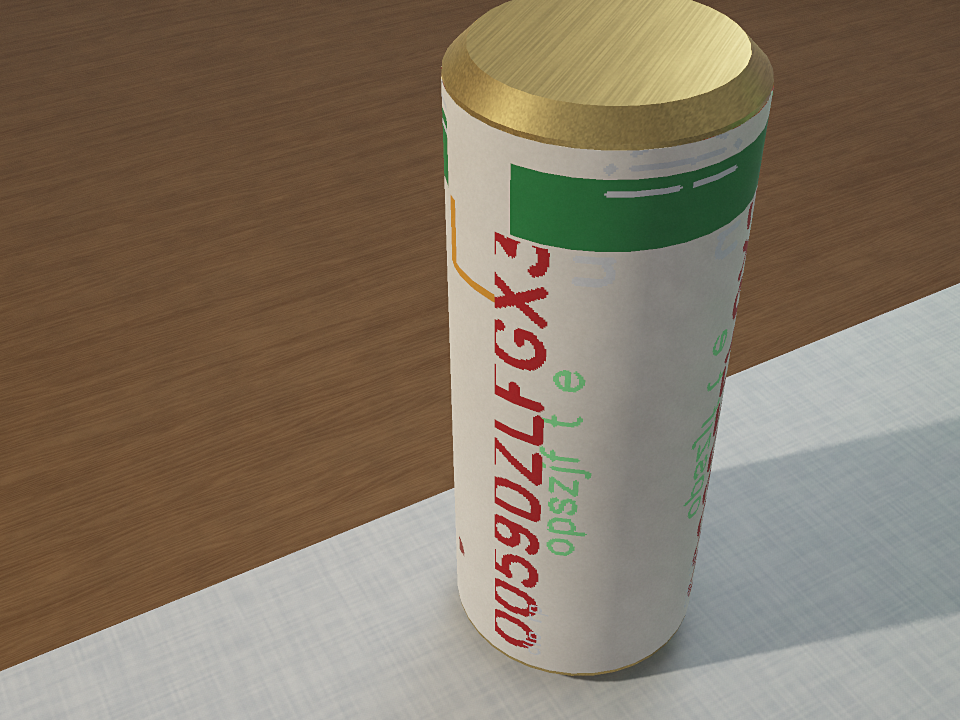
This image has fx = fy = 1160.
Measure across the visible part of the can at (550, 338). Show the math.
Real span ≈ 5.0 cm
Opposite edges: (450, 338), (731, 338)
Span in pixels = 731 - 450 = 281 px
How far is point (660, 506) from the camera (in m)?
0.217
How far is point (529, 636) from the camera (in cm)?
24.0
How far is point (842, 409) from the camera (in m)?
0.316
